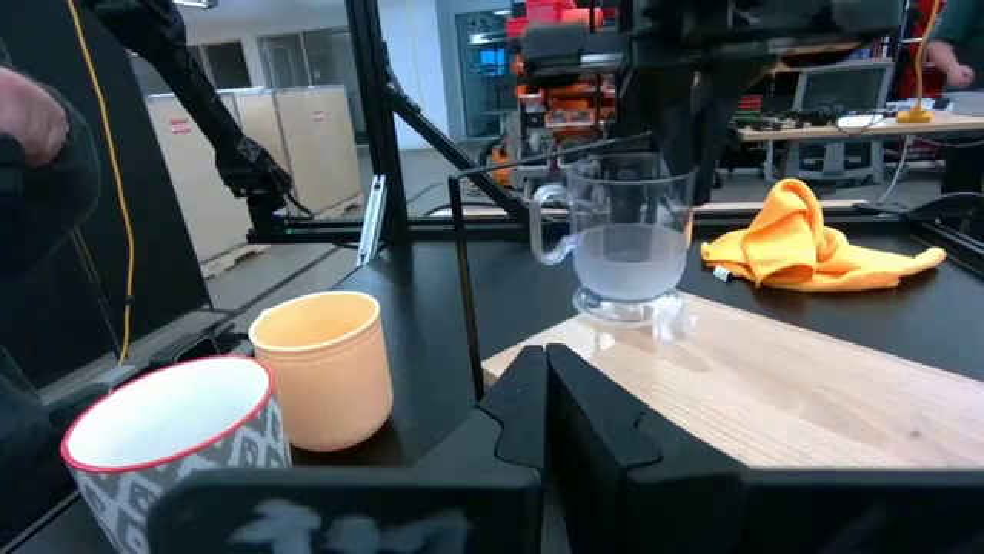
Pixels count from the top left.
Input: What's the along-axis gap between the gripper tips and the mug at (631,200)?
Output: I'd say 166 mm.
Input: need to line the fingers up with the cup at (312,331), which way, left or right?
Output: The answer is left.
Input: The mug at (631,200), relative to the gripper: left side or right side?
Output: Right!
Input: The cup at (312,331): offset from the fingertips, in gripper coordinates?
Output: You'd move 146 mm left, 111 mm down and 237 mm forward.
